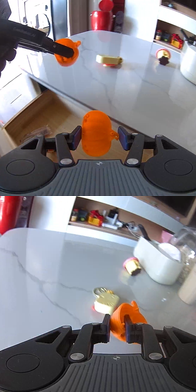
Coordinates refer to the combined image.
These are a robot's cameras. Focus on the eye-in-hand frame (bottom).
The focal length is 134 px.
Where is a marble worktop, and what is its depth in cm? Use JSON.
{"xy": [35, 274], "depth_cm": 26.1}
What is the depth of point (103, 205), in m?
1.454
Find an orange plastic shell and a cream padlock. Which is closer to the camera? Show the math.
Orange plastic shell: pixel (117, 321), depth ≈ 12.5 cm
Cream padlock: pixel (106, 300), depth ≈ 24.3 cm
Compare the depths: 12.5 < 24.3
Answer: orange plastic shell
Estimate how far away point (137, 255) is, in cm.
52.2
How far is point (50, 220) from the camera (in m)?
1.145
